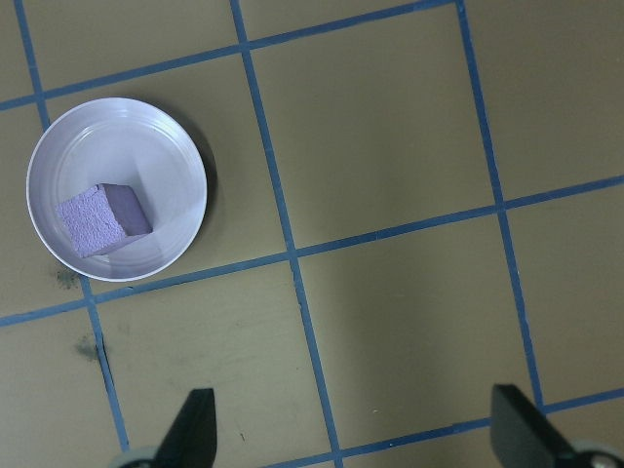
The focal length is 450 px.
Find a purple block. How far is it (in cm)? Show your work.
Position in the image: (104, 218)
Endpoints: (71, 235), (138, 201)
Apparent span = √((138 − 71)² + (235 − 201)²) = 75 px
True span ≈ 7.6 cm
Distance from the camera = focal length × true span / apparent span = 450 × 7.6 / 75 = 45.6 cm
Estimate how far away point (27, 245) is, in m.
0.518
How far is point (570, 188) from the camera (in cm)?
50.4
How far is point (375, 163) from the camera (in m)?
0.507
